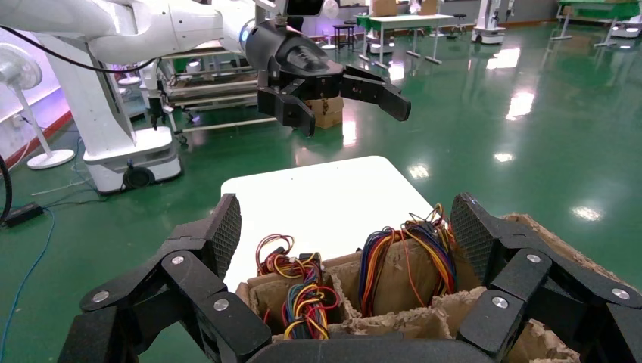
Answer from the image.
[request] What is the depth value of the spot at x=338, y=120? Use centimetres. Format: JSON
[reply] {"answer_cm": 292.0}
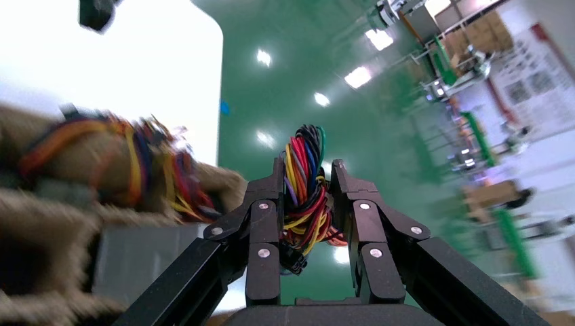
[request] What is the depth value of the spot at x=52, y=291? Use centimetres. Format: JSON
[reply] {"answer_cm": 28.6}
